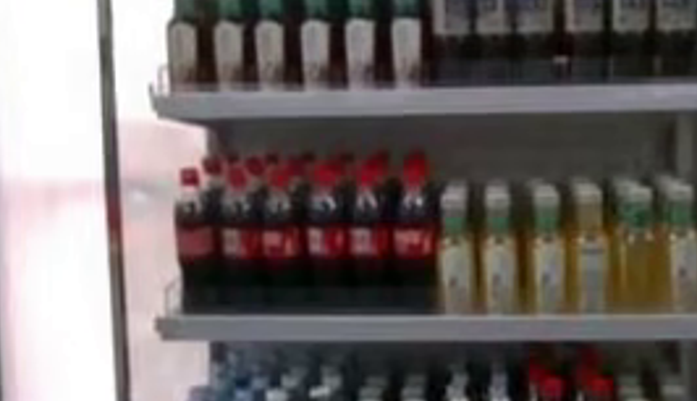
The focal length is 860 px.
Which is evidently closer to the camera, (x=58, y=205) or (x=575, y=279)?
(x=575, y=279)

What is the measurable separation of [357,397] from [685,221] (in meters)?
0.614

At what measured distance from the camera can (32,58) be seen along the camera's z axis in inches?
80.53

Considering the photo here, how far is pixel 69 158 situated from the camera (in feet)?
6.752

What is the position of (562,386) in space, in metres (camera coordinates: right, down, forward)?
(0.347, 0.301, 1.360)

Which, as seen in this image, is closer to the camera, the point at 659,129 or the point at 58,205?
the point at 659,129

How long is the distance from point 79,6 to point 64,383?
0.872m

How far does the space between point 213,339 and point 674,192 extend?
0.760 m

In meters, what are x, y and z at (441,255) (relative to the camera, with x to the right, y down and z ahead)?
(0.150, 0.087, 1.351)

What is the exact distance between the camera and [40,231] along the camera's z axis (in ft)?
6.840

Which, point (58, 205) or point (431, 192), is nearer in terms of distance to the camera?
point (431, 192)

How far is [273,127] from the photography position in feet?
5.397

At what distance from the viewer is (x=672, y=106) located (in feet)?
4.200

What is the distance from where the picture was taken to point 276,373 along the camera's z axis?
154.5 centimetres

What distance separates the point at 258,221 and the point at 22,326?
998 millimetres

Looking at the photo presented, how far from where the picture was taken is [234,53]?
4.516ft

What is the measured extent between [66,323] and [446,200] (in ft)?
3.732

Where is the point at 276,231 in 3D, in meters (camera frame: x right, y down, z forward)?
(-0.108, 0.049, 1.367)

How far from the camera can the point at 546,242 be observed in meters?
1.327

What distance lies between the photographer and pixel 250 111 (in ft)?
4.487

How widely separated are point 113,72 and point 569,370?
0.853m
